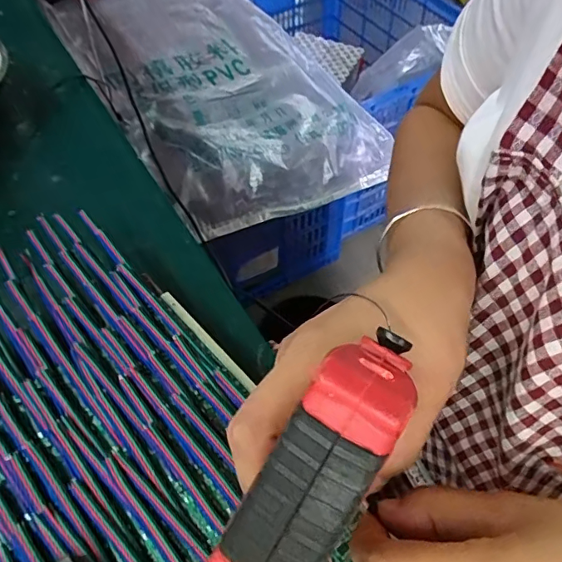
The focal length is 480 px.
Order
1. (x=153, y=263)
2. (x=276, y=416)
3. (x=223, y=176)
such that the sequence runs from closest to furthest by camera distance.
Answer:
(x=276, y=416) → (x=153, y=263) → (x=223, y=176)

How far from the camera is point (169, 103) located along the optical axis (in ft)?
2.996

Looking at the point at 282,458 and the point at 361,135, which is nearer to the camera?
the point at 282,458

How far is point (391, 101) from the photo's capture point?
1.010m

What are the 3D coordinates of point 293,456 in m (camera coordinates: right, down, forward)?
(0.003, 0.046, 0.123)

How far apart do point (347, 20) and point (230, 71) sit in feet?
2.374

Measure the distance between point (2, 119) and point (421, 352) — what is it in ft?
1.419

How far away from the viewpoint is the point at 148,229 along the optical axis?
0.382m

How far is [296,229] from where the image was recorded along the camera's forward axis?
42.61 inches

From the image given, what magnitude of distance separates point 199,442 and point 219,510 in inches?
1.39

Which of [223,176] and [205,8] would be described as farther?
[205,8]

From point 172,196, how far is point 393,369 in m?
0.704

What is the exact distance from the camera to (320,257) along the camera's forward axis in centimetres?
120.4

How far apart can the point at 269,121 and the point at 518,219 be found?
30.22 inches

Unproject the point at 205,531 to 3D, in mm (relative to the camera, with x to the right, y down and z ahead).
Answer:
(-36, 121, 230)

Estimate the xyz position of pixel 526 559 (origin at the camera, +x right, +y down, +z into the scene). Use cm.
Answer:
(7.6, 8.6, 13.8)

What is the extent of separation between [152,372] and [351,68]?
1.317m

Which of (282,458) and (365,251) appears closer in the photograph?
(282,458)

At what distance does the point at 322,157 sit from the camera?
885 millimetres

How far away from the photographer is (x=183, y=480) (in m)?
0.245

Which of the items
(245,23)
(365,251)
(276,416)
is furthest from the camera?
(365,251)

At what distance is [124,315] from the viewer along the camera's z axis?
0.295 meters

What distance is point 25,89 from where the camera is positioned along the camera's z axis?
18.85 inches
